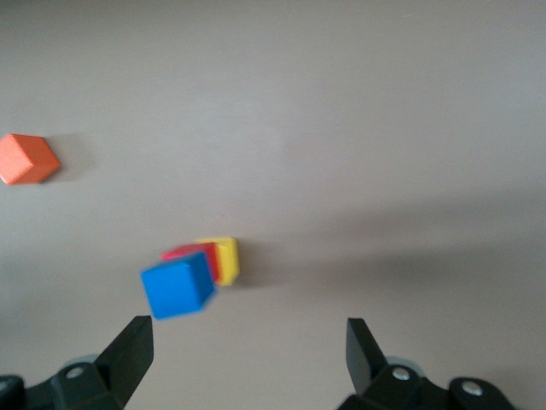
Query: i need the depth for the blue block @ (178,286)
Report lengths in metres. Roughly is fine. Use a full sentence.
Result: Relative to the camera, the blue block @ (178,286) sits at a depth of 0.31 m.
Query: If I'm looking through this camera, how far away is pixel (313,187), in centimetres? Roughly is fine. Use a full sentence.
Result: The distance between the lens and pixel (313,187) is 43 cm.
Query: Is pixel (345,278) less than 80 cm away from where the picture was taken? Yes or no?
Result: yes
